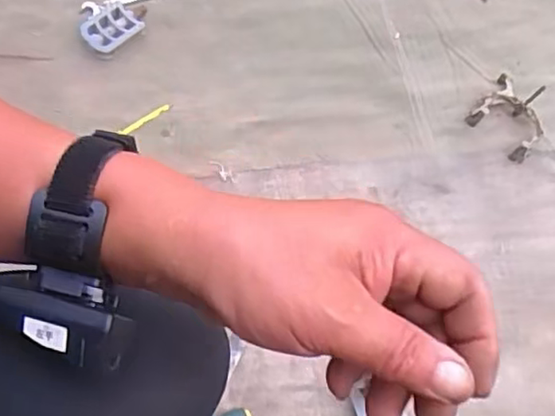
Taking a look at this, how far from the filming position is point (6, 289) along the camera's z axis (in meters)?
0.300

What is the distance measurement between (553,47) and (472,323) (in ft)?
3.169

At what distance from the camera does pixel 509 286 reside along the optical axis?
38.27 inches

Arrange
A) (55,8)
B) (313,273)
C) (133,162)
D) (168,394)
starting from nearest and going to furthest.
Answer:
1. (313,273)
2. (133,162)
3. (168,394)
4. (55,8)

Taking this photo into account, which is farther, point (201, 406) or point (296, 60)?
point (296, 60)

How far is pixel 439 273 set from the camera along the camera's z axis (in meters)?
0.274

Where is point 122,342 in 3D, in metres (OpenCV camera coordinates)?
(-0.075, 0.065, 0.301)

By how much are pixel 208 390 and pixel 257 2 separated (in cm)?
80.8

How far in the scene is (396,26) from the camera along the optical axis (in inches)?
42.95

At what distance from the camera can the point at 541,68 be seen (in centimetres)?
111.2

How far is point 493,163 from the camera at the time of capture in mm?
1030

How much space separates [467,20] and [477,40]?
0.126 feet

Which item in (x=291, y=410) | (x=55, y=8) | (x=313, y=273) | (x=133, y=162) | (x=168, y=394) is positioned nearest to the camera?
(x=313, y=273)

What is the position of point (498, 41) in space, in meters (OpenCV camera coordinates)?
(0.348, -0.272, 1.119)

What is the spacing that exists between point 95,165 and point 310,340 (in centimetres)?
11.9

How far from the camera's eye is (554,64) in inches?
43.94

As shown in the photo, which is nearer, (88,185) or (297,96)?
(88,185)

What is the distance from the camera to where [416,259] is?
274 millimetres

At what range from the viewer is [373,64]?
1058 millimetres

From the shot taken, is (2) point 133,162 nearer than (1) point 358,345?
No

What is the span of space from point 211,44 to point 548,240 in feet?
1.878

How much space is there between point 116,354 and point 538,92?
90.0cm

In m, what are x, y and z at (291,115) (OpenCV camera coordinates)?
(0.018, -0.143, 1.004)
